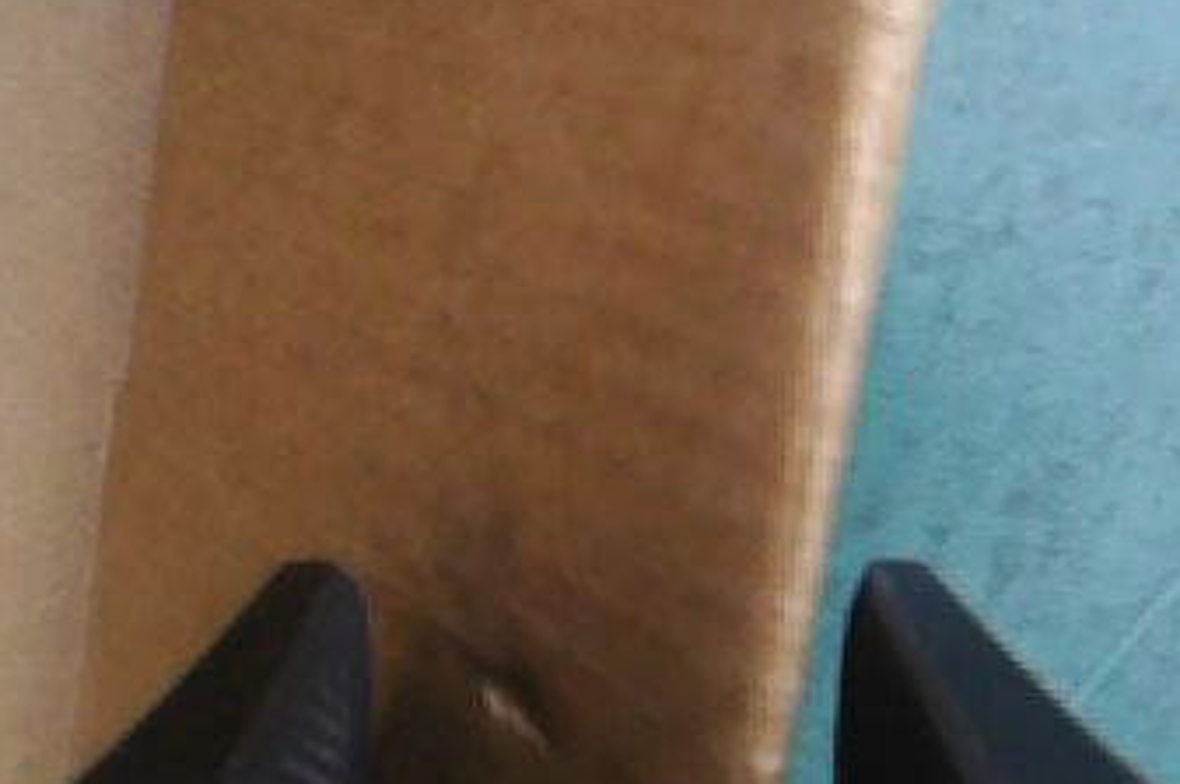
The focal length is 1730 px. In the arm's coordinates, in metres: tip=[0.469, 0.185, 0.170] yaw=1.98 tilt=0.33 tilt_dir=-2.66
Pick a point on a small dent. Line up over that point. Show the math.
Small dent: pixel (502, 705)
Where the gripper would land: (594, 688)
Error right in the picture: about -0.006 m
Error up in the picture: about 0.001 m
Picture right, in the arm's axes = (cos(yaw), sin(yaw)) = (cos(1.98), sin(1.98)) = (-0.398, 0.917)
Picture up, in the arm's axes = (-sin(yaw), cos(yaw)) = (-0.917, -0.398)
Move = error right * picture right + error up * picture up = -0.006 * (-0.398, 0.917) + 0.001 * (-0.917, -0.398) = (0.001, -0.006) m
Goal = tip + move = (0.469, 0.185) + (0.001, -0.006) = (0.470, 0.179) m
Length of the move = sqrt(0.001^2 + (-0.006)^2) = 0.006 m
Lined up already (within 0.02 m)? 0.006 < 0.02, so yes
